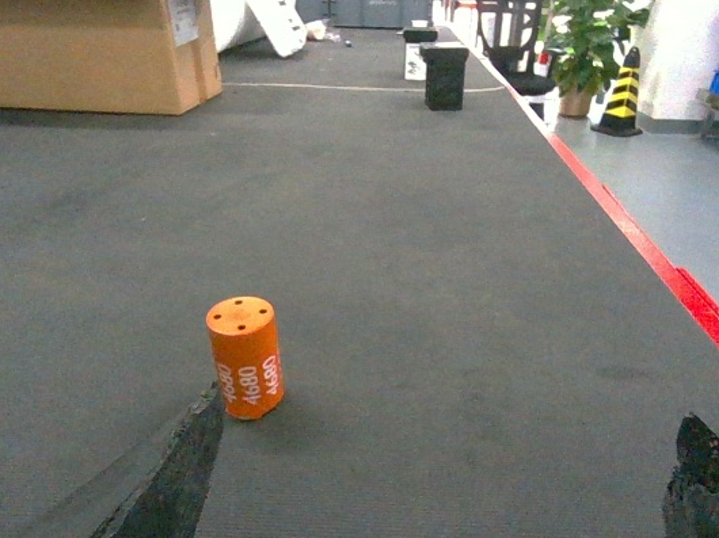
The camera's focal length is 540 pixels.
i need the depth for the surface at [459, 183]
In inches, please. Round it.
About 33 in
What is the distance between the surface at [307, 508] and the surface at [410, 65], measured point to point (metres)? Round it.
About 1.44 m
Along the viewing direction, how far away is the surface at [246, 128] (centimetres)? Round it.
About 111 cm
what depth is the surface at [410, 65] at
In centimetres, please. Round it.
About 156 cm
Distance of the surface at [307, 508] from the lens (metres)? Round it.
About 0.33 m
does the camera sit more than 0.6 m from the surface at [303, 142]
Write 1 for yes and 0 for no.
1
